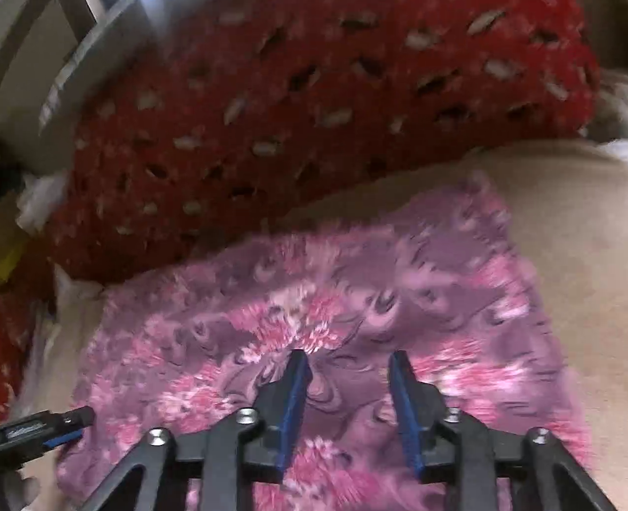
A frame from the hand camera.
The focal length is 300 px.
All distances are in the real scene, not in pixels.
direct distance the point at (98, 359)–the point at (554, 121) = 605 mm
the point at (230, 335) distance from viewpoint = 195 mm
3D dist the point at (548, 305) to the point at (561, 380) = 48 mm
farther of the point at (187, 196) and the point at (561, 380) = the point at (187, 196)
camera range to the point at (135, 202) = 425 mm
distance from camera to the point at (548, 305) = 125 mm
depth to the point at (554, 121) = 258 mm
